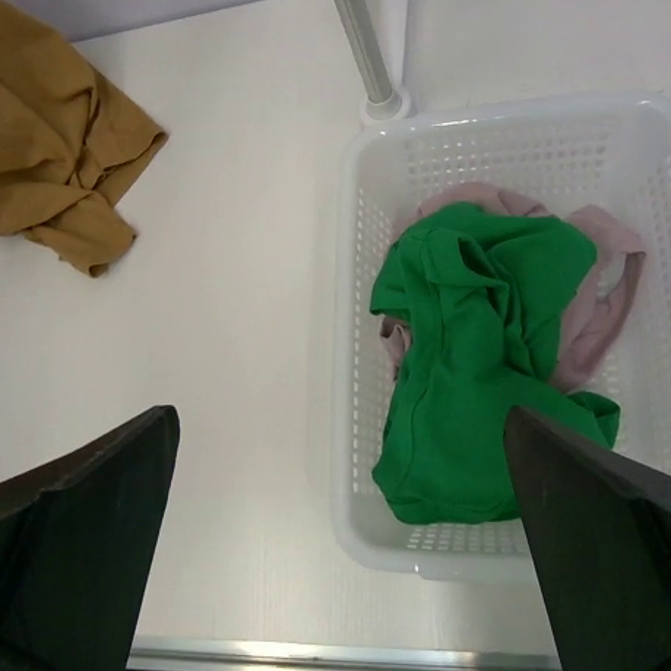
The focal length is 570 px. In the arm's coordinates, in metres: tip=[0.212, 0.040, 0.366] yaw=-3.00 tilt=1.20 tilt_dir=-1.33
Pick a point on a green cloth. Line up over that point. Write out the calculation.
Green cloth: at (481, 284)
Where the gripper would land: (438, 488)
Gap right in the picture ≈ 0.041 m
Gap up in the picture ≈ 0.137 m
Picture right, in the arm's axes = (cos(yaw), sin(yaw)) = (cos(-3.00), sin(-3.00)) = (-0.990, -0.141)
Picture up, in the arm's axes = (-sin(yaw), cos(yaw)) = (0.141, -0.990)
Move = gap right × picture right + gap up × picture up = 0.041 × (-0.990, -0.141) + 0.137 × (0.141, -0.990) = (-0.021, -0.141) m
Target = tip + move = (0.212, 0.040) + (-0.021, -0.141) = (0.191, -0.101) m
Length of the move = √((-0.021)² + (-0.141)²) = 0.143 m
Lined up before moving (within 0.02 m)? 0.143 ≥ 0.02, so no
